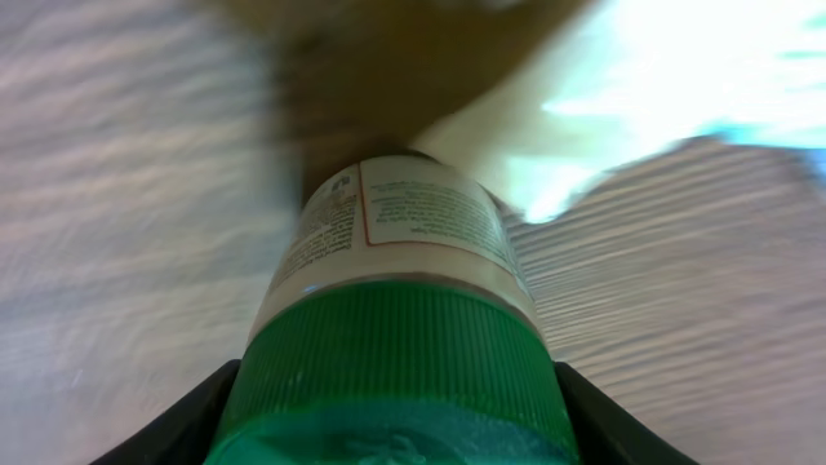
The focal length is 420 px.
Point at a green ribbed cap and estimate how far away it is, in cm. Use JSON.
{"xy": [396, 372], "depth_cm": 6.0}
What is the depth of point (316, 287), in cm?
7.5
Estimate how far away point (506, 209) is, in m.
0.140
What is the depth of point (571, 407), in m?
0.074
